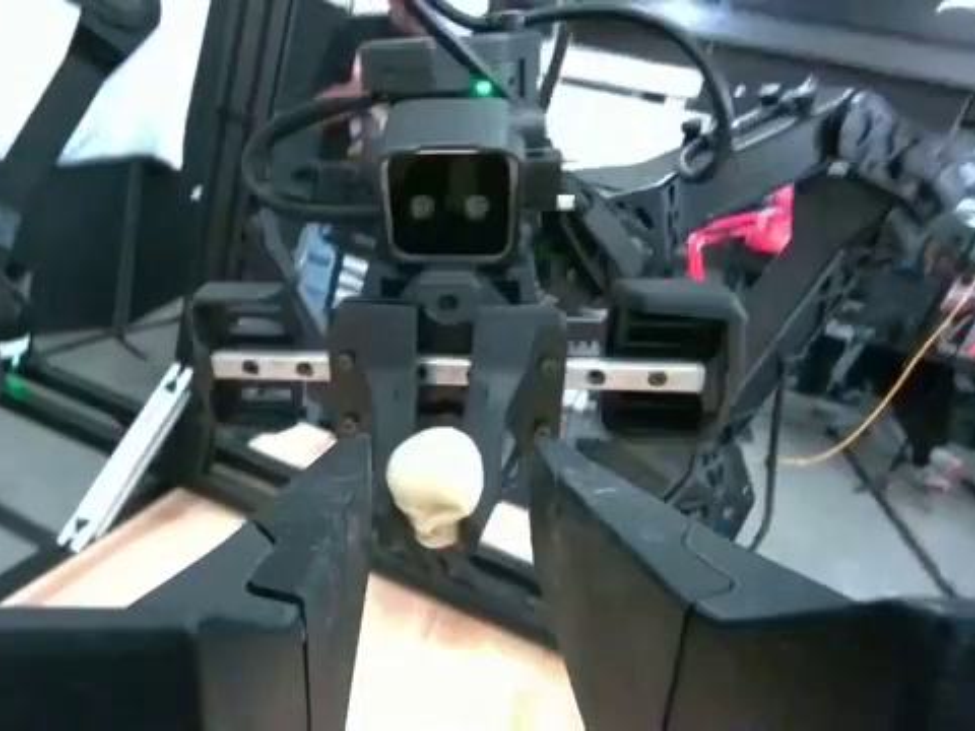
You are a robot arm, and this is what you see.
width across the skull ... 21 mm.
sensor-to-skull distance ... 149 mm.
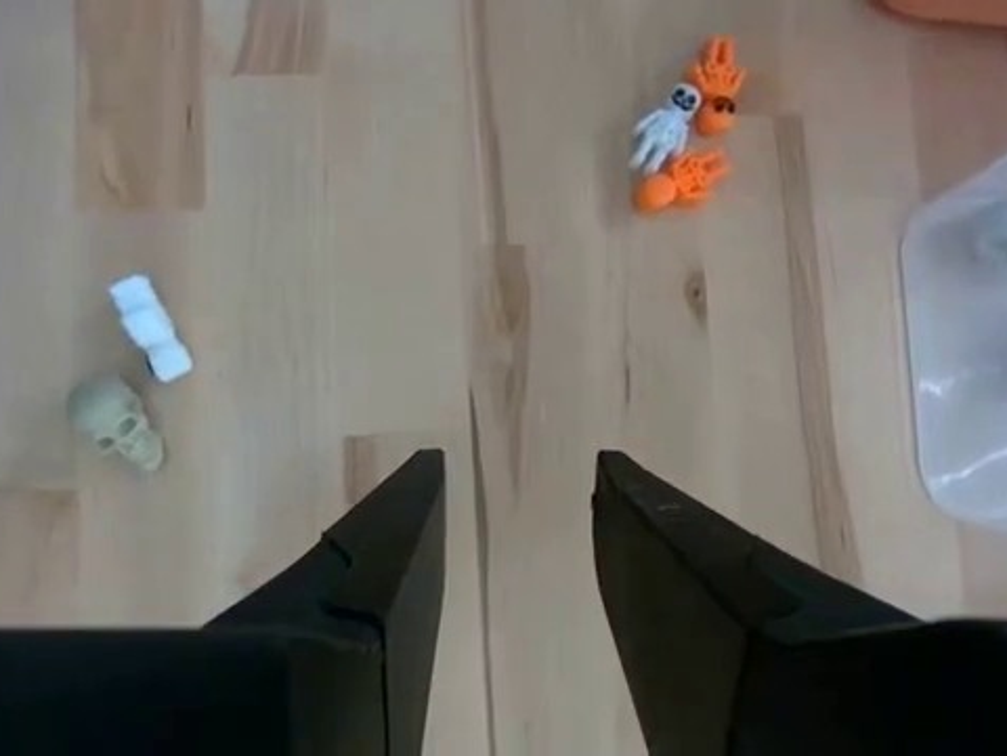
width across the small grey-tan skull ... 17 mm.
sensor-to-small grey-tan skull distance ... 210 mm.
